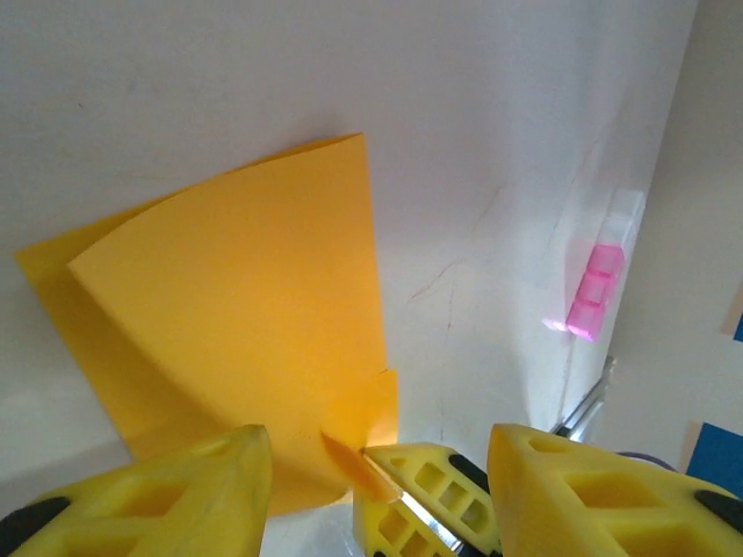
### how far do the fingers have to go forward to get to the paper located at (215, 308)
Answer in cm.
4.2 cm

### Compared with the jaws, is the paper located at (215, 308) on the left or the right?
Left

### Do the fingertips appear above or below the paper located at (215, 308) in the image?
Below

